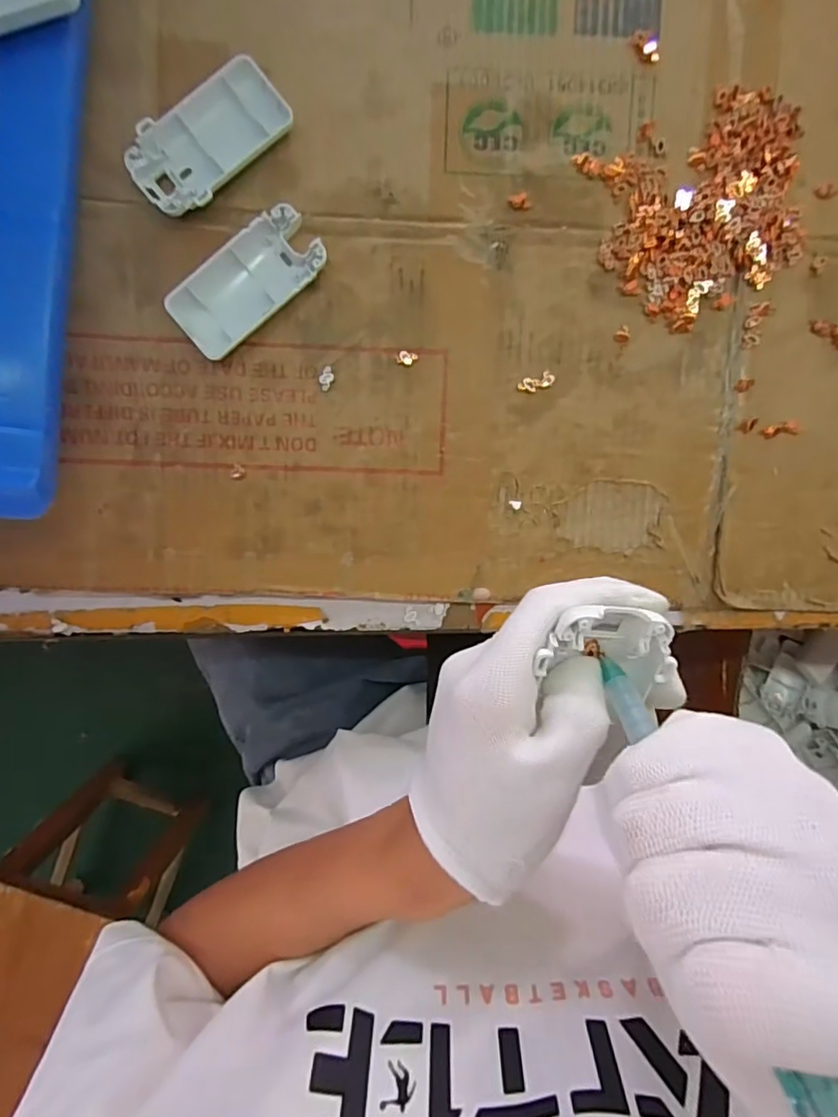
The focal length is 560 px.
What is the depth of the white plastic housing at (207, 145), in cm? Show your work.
Edge pixels: (138, 189), (273, 84)
Physical size ≈ 10.1 cm
Size in the image = √((273 − 138)² + (189 − 84)²) = 171 px
Distance from the camera = focal length × physical size ÷ size in the image = 560 × 10.1 ÷ 171 = 33.1 cm
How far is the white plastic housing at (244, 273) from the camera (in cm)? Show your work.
Edge pixels: (177, 324), (301, 215)
Physical size ≈ 9.9 cm
Size in the image = √((301 − 177)² + (324 − 215)²) = 165 px
Distance from the camera = focal length × physical size ÷ size in the image = 560 × 9.9 ÷ 165 = 33.6 cm
